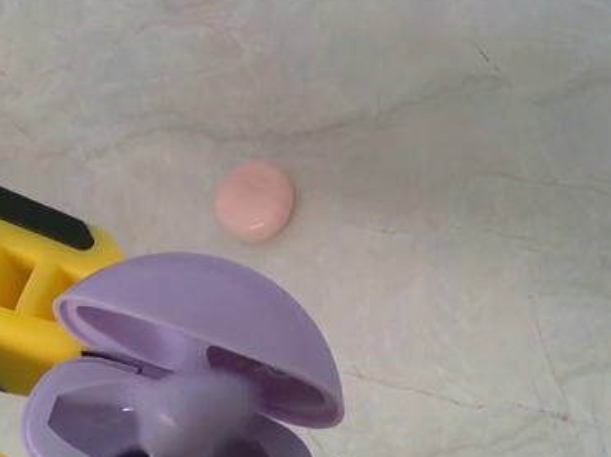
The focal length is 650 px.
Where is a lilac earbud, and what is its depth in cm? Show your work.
Location: (194, 411)
Edges: (137, 394), (220, 451)
Size in pixels = √((220 − 137)² + (451 − 394)²) = 101 px
True size ≈ 1.6 cm
Distance from the camera = focal length × true size / size in pixels = 650 × 1.6 / 101 = 10.3 cm
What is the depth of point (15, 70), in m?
0.56
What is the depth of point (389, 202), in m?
0.36
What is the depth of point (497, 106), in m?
0.35
